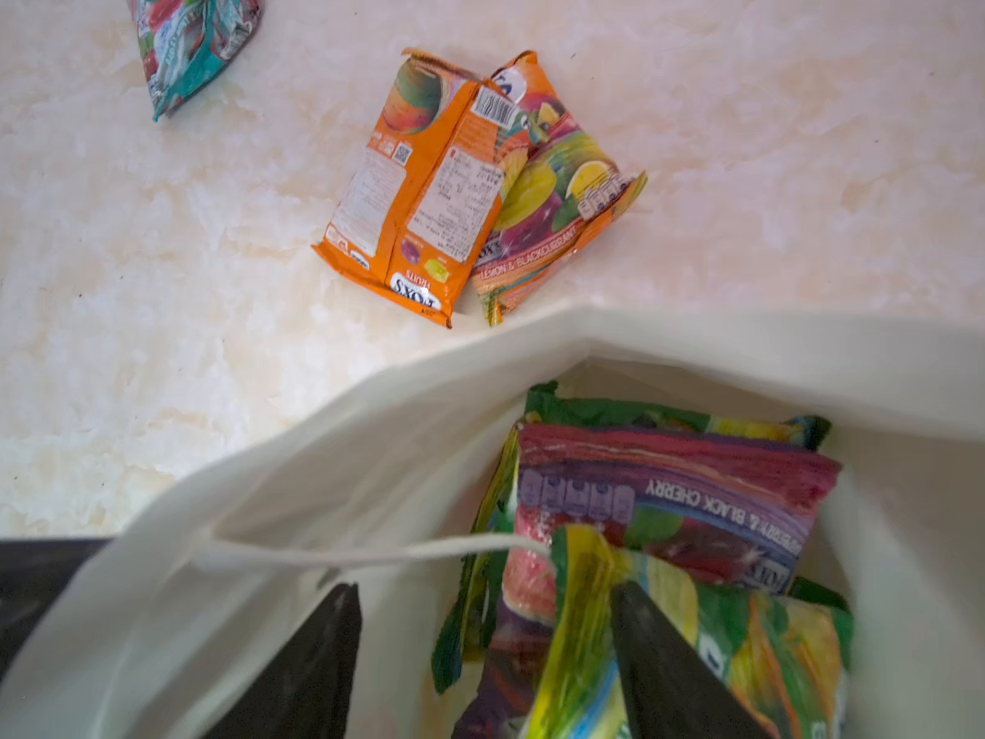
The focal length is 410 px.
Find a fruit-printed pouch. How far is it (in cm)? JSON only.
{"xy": [192, 34], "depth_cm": 33.4}
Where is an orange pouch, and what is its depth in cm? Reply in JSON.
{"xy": [422, 201], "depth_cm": 28.0}
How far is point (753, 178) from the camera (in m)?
0.279
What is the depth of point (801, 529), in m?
0.161
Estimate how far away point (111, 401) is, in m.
0.364
